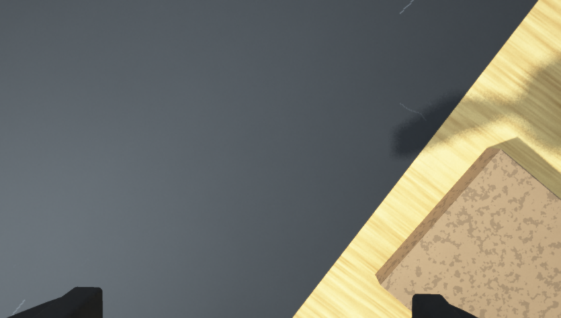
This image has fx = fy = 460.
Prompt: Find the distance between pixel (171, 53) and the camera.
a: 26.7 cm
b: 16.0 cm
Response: a

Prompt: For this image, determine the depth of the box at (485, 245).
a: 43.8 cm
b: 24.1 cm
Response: b

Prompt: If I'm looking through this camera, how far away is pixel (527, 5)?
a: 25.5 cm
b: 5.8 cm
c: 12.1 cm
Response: a

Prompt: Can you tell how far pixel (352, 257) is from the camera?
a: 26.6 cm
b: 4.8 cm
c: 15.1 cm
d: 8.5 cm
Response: a

